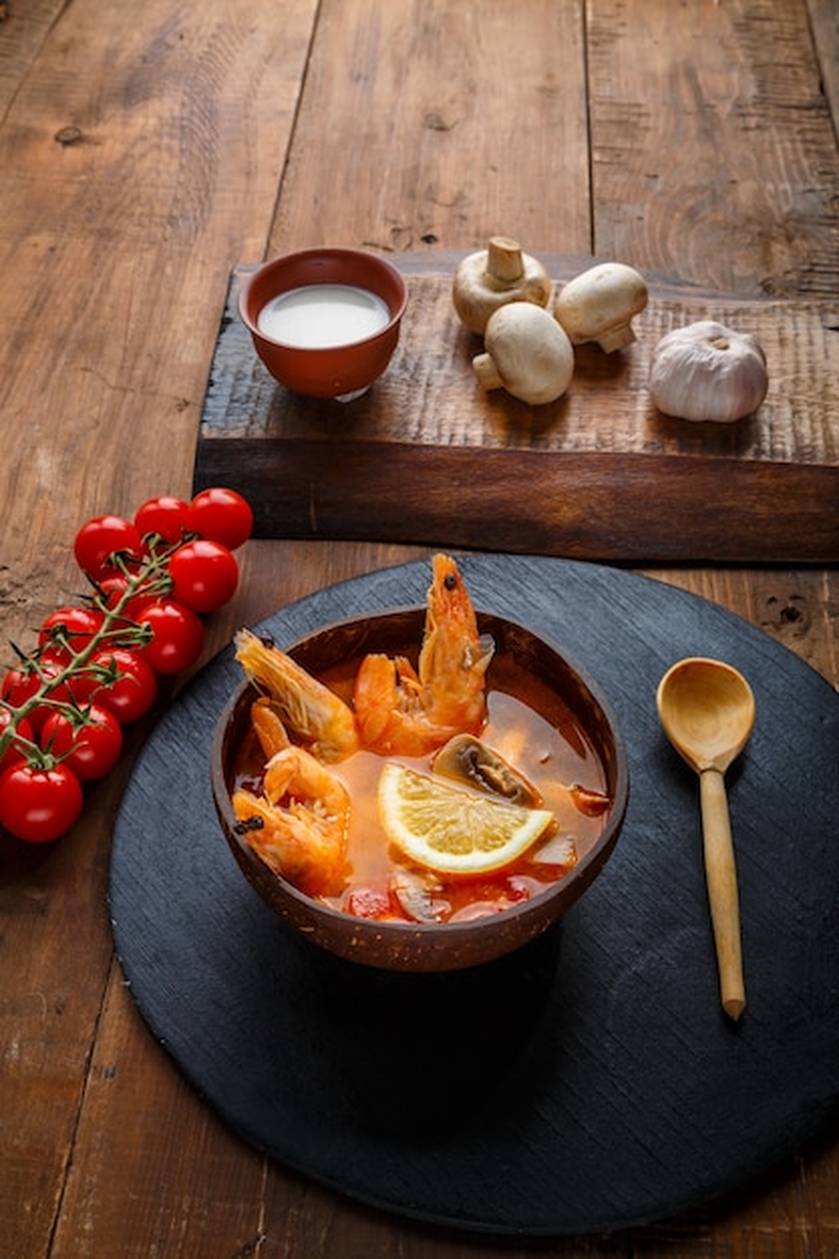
> Before the grasp: does the bowl rim at (461, 926) fit within a 32 cm grip aperture?
Options: No | Yes
Yes
> Tell which is farther away: the bowl rim at (461, 926) or the wooden spoon at (709, 751).
Options: the bowl rim | the wooden spoon
the wooden spoon
> Does the red cherry tomato at (83, 741) fit in 1 cm of space side to side?
Options: No | Yes
No
